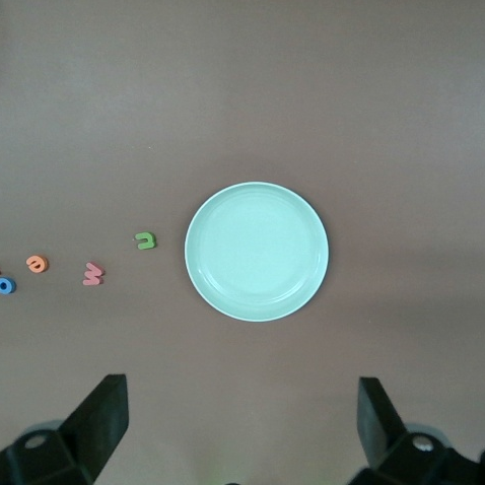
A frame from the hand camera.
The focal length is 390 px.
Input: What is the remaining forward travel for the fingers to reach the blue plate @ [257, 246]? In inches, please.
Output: 15.7 inches
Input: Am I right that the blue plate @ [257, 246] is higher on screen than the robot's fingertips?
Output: yes
